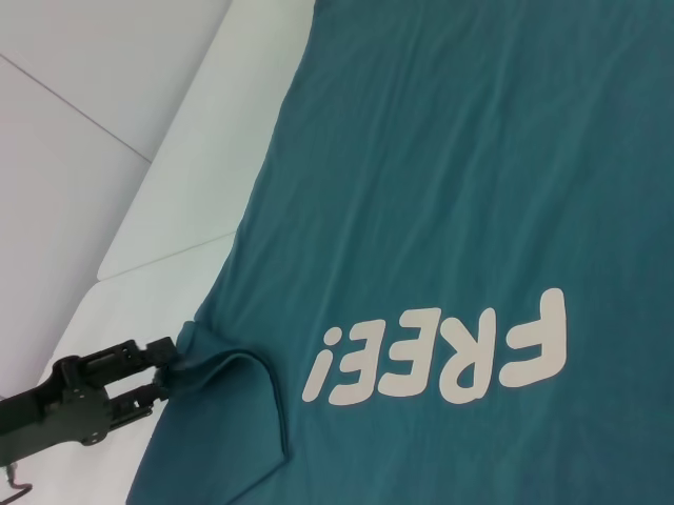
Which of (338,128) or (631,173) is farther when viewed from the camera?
(338,128)

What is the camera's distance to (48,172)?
85.1cm

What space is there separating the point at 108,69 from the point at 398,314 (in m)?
0.719

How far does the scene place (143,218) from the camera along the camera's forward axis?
83.3 cm

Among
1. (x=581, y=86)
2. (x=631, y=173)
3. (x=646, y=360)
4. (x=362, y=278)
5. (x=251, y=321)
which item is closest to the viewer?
(x=646, y=360)

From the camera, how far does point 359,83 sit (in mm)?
580

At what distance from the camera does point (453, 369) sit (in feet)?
1.078

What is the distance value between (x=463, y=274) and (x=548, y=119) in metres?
0.106

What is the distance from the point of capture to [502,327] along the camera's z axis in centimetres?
32.0

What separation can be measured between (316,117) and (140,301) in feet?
0.905

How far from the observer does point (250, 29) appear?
93.6 centimetres

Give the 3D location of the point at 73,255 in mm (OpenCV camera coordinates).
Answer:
(-361, 0, 862)

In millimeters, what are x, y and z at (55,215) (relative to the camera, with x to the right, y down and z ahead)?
(-380, -53, 851)

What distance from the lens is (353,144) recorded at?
1.738 ft

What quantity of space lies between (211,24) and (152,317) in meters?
0.598

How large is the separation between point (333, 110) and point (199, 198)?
8.49 inches

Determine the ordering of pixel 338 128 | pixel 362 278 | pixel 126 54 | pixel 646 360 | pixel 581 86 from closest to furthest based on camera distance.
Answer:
1. pixel 646 360
2. pixel 581 86
3. pixel 362 278
4. pixel 338 128
5. pixel 126 54

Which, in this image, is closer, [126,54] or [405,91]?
[405,91]

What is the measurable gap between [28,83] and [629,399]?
83.5 centimetres

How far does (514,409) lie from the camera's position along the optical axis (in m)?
0.291

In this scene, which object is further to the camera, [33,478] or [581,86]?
[33,478]

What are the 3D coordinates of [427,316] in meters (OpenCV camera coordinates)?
(0.048, 0.035, 0.362)

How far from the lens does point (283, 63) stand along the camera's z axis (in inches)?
29.87
